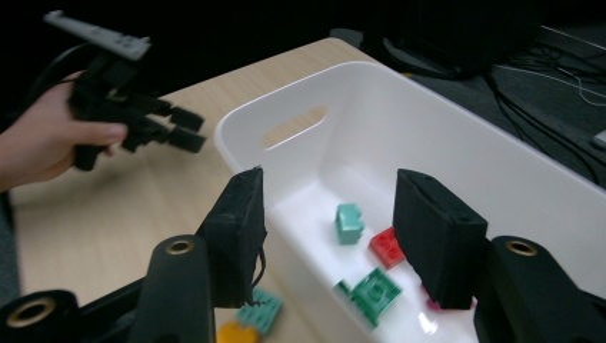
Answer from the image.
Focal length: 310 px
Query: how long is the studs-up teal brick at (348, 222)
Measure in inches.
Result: I'd guess 1.7in.
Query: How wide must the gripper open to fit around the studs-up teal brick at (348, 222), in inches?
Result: I'd say 1.2in.
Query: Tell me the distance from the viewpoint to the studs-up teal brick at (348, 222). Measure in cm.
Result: It's roughly 32.0cm from the lens.
